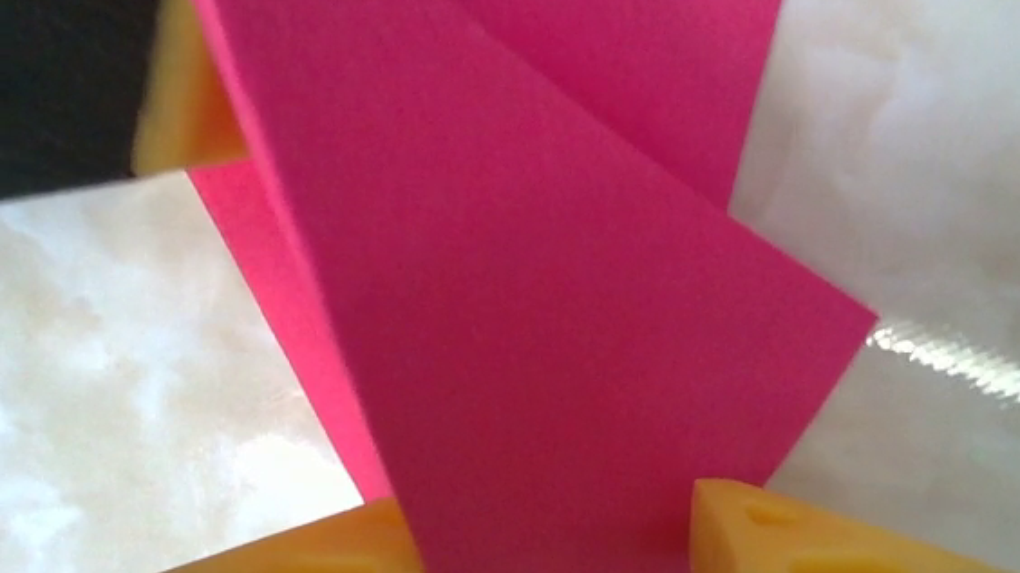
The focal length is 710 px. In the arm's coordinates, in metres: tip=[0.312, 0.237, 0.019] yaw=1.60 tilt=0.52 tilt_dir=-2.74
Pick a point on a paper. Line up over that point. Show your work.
Paper: at (568, 340)
Where the gripper would land: (584, 512)
Offset right in the image ≈ 0.002 m
Offset up in the image ≈ 0.025 m
Image right, in the arm's axes = (cos(yaw), sin(yaw)) = (cos(1.60), sin(1.60)) = (-0.029, 1.000)
Image up, in the arm's axes = (-sin(yaw), cos(yaw)) = (-1.000, -0.029)
Move = offset right * image right + offset up * image up = 0.002 * (-0.029, 1.000) + 0.025 * (-1.000, -0.029) = (-0.025, 0.001) m
Goal = tip + move = (0.312, 0.237) + (-0.025, 0.001) = (0.287, 0.238) m
Length of the move = sqrt((-0.025)^2 + 0.001^2) = 0.025 m
Already lined up (within 0.02 m)? 0.025 >= 0.02, so no
